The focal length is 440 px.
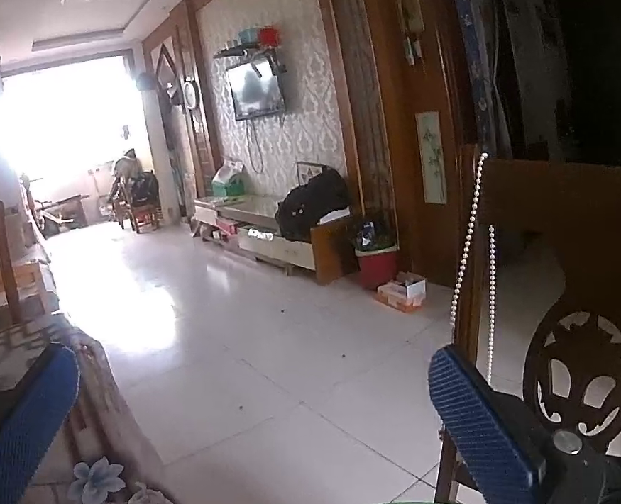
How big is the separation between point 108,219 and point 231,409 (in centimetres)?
426.5

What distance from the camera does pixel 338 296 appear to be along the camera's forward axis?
2532mm

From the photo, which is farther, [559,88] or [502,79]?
[559,88]

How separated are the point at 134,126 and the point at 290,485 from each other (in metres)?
4.914

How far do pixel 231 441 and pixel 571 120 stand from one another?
3503 millimetres

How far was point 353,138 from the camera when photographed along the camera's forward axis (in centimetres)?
260.2

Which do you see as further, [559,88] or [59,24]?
[59,24]

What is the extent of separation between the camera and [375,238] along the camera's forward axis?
8.150ft

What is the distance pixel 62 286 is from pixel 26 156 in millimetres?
2159

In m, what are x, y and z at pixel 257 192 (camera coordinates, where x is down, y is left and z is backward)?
(-0.522, 0.464, -3.795)

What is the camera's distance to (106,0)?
129.02 inches

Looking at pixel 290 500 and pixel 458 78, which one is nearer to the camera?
pixel 290 500

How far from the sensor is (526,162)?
483mm

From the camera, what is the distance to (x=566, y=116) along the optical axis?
3075mm

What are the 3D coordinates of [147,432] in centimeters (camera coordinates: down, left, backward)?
(70.6, 60.4, -150.1)

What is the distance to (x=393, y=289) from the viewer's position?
231.1 centimetres

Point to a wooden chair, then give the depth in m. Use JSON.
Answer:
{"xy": [600, 246], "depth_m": 0.418}

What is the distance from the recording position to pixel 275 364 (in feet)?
6.314
